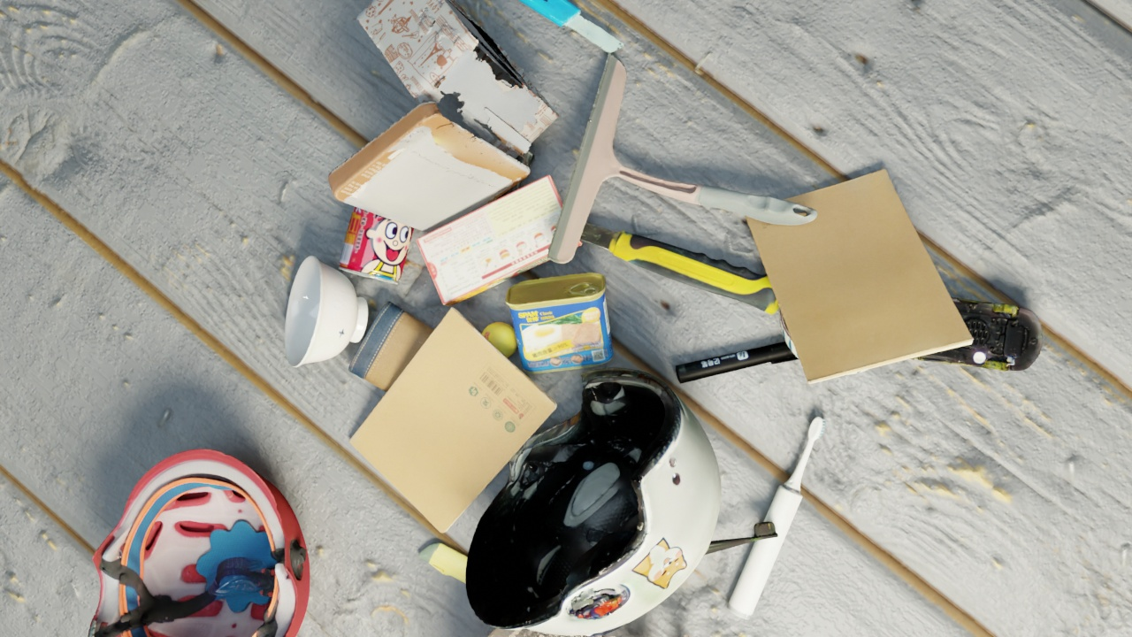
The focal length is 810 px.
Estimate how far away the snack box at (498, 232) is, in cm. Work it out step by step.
Opposite edges: (429, 273), (561, 208)
True span ≈ 15.3 cm
Apparent span = √((561 - 429)² + (273 - 208)²) = 147 px
Distance from the camera = focal length × true span / apparent span = 810 × 15.3 / 147 = 84.3 cm
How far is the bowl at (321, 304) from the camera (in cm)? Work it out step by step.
Opposite edges: (313, 256), (313, 363)
True span ≈ 11.4 cm
Apparent span = 363 - 256 = 107 px
Distance from the camera = focal length × true span / apparent span = 810 × 11.4 / 107 = 86.3 cm
